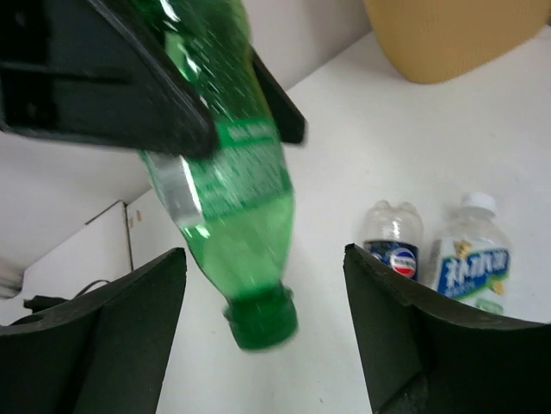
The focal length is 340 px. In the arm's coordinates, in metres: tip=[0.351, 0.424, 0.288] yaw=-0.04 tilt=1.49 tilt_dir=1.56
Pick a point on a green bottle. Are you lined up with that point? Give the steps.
Green bottle: at (230, 202)
Going straight down, the gripper lands at: (265, 253)
Gap right in the picture ~ 0.003 m
Gap up in the picture ~ 0.003 m
Picture right, in the arm's axes = (cos(yaw), sin(yaw)) = (cos(-0.04), sin(-0.04)) = (0.999, -0.040)
Picture up, in the arm's axes = (-sin(yaw), cos(yaw)) = (0.040, 0.999)
Move = gap right * picture right + gap up * picture up = 0.003 * (0.999, -0.040) + 0.003 * (0.040, 0.999) = (0.003, 0.003) m
Goal = tip + move = (0.351, 0.424) + (0.003, 0.003) = (0.354, 0.427) m
Distance to move = sqrt(0.003**2 + 0.003**2) = 0.004 m
Lined up (within 0.02 m)? 0.004 < 0.02, so yes
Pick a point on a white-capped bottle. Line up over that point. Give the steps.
White-capped bottle: at (467, 272)
Going straight down, the gripper lands at: (265, 253)
Gap right in the picture ~ 0.097 m
Gap up in the picture ~ 0.049 m (as if seen from straight overhead; perspective puts the point's pixel below the landing spot)
Picture right, in the arm's axes = (cos(yaw), sin(yaw)) = (cos(-0.04), sin(-0.04)) = (0.999, -0.040)
Picture up, in the arm's axes = (-sin(yaw), cos(yaw)) = (0.040, 0.999)
Move = gap right * picture right + gap up * picture up = 0.097 * (0.999, -0.040) + 0.049 * (0.040, 0.999) = (0.099, 0.045) m
Goal = tip + move = (0.351, 0.424) + (0.099, 0.045) = (0.450, 0.469) m
Distance to move = sqrt(0.099**2 + 0.045**2) = 0.109 m
Lined up already (within 0.02 m)? 0.109 >= 0.02, so no
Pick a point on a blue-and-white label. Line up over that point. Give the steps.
Blue-and-white label: at (400, 256)
Going straight down, the gripper lands at: (265, 253)
Gap right in the picture ~ 0.047 m
Gap up in the picture ~ 0.081 m
Picture right, in the arm's axes = (cos(yaw), sin(yaw)) = (cos(-0.04), sin(-0.04)) = (0.999, -0.040)
Picture up, in the arm's axes = (-sin(yaw), cos(yaw)) = (0.040, 0.999)
Move = gap right * picture right + gap up * picture up = 0.047 * (0.999, -0.040) + 0.081 * (0.040, 0.999) = (0.050, 0.079) m
Goal = tip + move = (0.351, 0.424) + (0.050, 0.079) = (0.401, 0.503) m
Distance to move = sqrt(0.050**2 + 0.079**2) = 0.093 m
Lined up already (within 0.02 m)? 0.093 >= 0.02, so no
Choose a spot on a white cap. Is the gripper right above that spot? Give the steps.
White cap: at (479, 200)
Going straight down, the gripper lands at: (265, 253)
Gap right in the picture ~ 0.130 m
Gap up in the picture ~ 0.123 m
Picture right, in the arm's axes = (cos(yaw), sin(yaw)) = (cos(-0.04), sin(-0.04)) = (0.999, -0.040)
Picture up, in the arm's axes = (-sin(yaw), cos(yaw)) = (0.040, 0.999)
Move = gap right * picture right + gap up * picture up = 0.130 * (0.999, -0.040) + 0.123 * (0.040, 0.999) = (0.135, 0.118) m
Goal = tip + move = (0.351, 0.424) + (0.135, 0.118) = (0.486, 0.542) m
Distance to move = sqrt(0.135**2 + 0.118**2) = 0.179 m
Lined up (within 0.02 m)? 0.179 >= 0.02, so no
